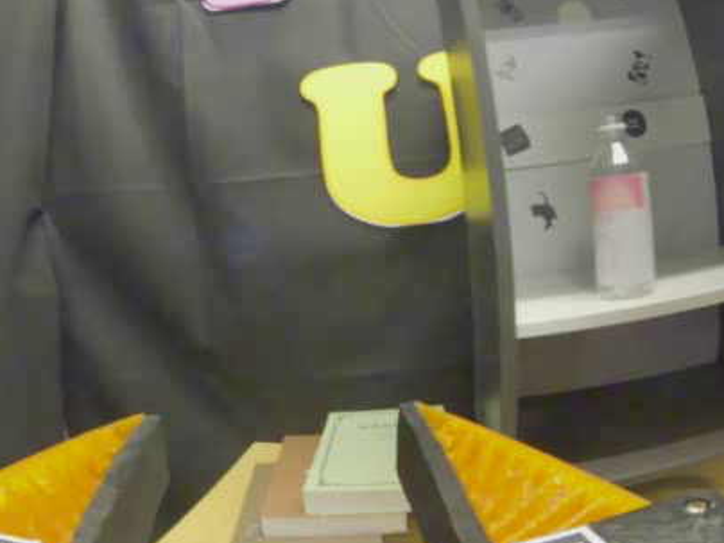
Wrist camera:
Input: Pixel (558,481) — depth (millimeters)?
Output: 121 millimeters
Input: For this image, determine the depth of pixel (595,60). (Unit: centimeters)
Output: 77.6 centimeters
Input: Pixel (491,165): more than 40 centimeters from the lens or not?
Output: Yes
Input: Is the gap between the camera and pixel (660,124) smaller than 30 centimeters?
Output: No
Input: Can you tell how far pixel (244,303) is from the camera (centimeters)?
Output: 104.6 centimeters
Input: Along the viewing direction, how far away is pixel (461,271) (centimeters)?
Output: 99.3 centimeters
